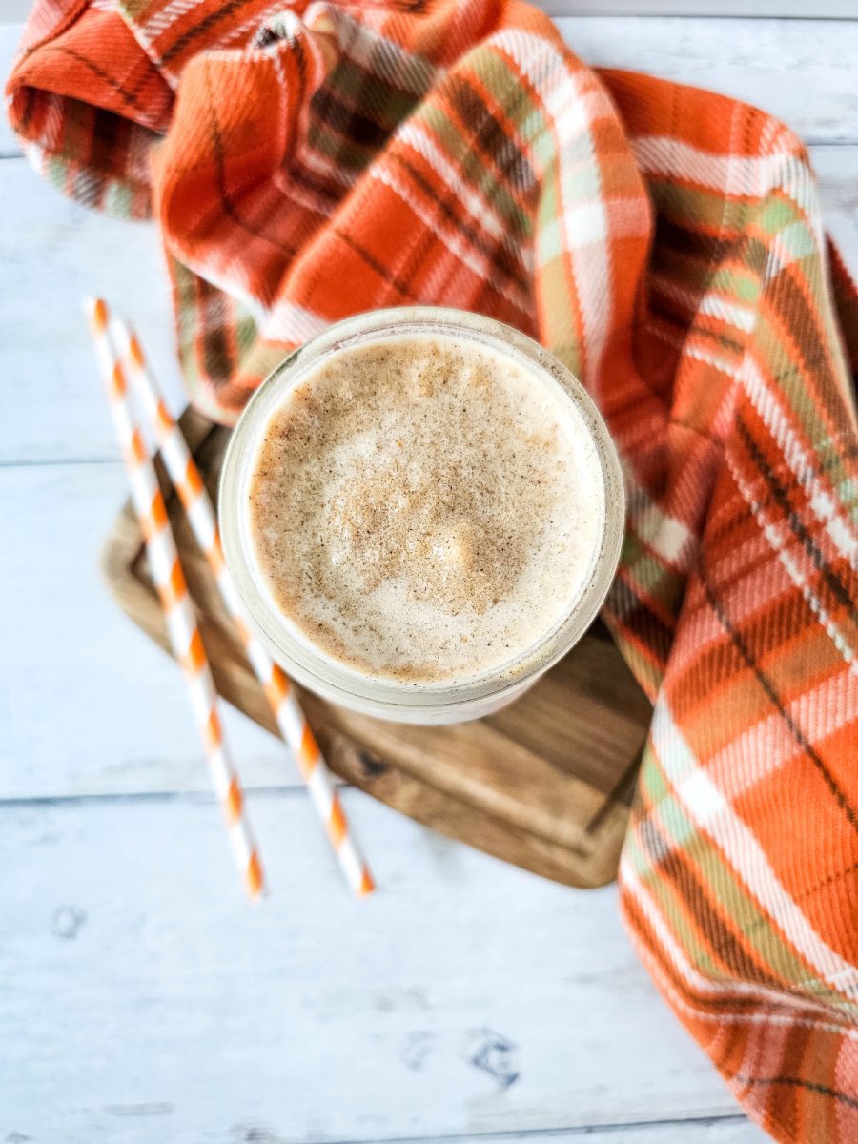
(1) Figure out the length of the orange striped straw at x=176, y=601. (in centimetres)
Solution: 17.4 cm
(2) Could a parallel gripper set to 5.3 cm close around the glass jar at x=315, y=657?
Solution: nope
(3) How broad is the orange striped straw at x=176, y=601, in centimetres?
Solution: 0.7 cm
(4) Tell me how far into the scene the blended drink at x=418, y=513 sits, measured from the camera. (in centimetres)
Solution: 37.4 cm
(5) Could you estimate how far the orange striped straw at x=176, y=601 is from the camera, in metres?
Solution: 0.417 m
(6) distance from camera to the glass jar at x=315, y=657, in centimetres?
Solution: 36.8 cm
